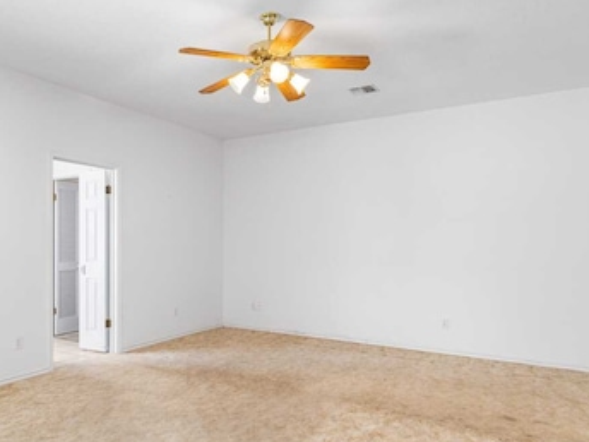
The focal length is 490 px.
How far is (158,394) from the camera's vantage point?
149 inches

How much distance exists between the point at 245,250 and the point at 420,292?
236 centimetres

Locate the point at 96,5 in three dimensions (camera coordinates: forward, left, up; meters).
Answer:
(3.05, 1.27, 1.36)

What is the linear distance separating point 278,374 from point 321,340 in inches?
66.4

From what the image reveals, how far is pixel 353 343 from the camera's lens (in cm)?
604

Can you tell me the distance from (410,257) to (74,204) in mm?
4408

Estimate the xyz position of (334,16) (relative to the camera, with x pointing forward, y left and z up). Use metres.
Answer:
(3.42, -0.23, 1.34)

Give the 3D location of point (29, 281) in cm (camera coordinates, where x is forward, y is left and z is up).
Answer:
(411, 240, -55)

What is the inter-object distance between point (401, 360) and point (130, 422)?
3042mm

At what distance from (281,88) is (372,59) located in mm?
1070

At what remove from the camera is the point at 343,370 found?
4.79 meters

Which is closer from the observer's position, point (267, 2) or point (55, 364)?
point (267, 2)

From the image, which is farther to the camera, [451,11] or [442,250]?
[442,250]

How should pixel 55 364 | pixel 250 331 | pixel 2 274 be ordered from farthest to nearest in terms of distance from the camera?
pixel 250 331 → pixel 55 364 → pixel 2 274

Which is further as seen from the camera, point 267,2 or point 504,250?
point 504,250

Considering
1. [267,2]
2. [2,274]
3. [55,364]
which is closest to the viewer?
[267,2]

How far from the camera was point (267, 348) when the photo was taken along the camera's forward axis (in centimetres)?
561

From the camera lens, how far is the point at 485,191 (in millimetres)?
5628

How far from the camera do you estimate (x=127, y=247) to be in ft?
17.4

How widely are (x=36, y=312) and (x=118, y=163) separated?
72.5 inches

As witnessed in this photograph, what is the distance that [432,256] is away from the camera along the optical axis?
5813 mm

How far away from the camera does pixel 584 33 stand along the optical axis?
397 centimetres

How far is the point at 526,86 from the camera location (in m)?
5.17
